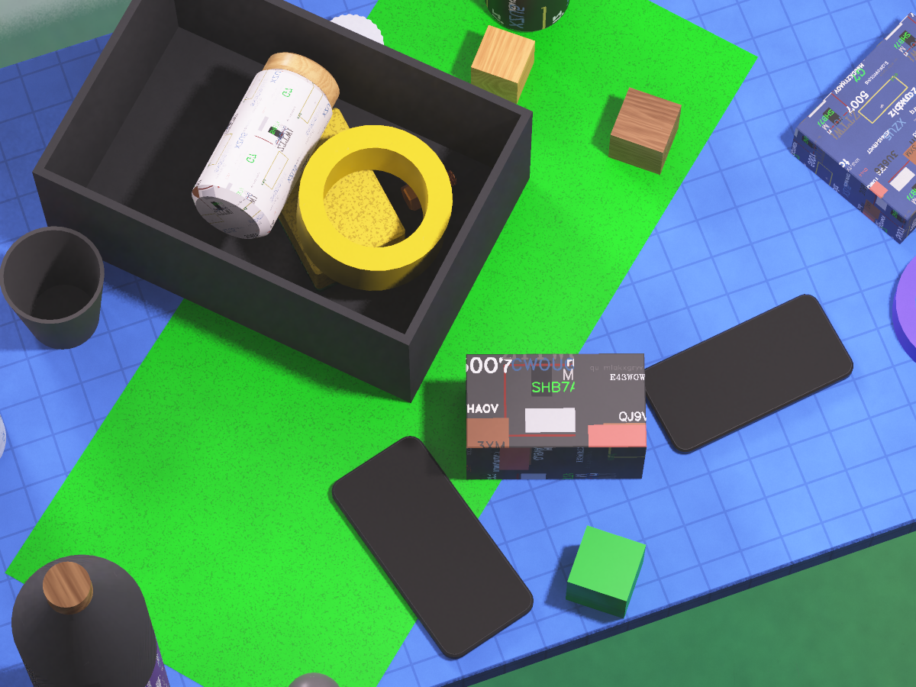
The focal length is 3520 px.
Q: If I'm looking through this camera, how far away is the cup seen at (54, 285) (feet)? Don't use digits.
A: nine feet
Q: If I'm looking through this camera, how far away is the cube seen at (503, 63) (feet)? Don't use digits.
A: nine feet
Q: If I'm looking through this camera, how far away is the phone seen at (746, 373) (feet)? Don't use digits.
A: eight feet
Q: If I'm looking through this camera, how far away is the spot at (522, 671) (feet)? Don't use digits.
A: eleven feet
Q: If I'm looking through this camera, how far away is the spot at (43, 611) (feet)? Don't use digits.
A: seven feet
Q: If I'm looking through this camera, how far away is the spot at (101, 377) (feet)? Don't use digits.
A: eight feet
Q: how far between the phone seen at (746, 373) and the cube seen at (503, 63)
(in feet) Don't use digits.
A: one foot
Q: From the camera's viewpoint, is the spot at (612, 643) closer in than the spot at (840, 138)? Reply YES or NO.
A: NO
